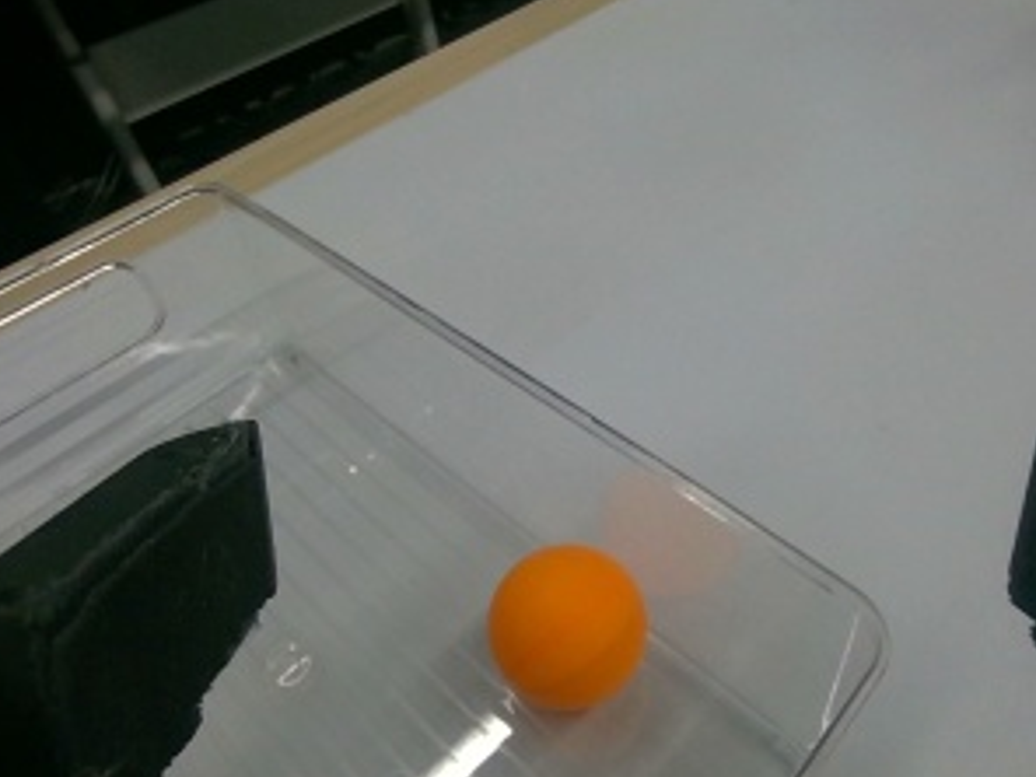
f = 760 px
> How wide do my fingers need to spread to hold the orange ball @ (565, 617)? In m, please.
I'd say 0.039 m.
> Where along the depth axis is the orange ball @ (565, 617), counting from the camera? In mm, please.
The camera is 184 mm from the orange ball @ (565, 617).
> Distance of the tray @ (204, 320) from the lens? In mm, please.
It's 337 mm away.
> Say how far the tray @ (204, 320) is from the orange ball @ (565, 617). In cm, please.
Roughly 24.0 cm.
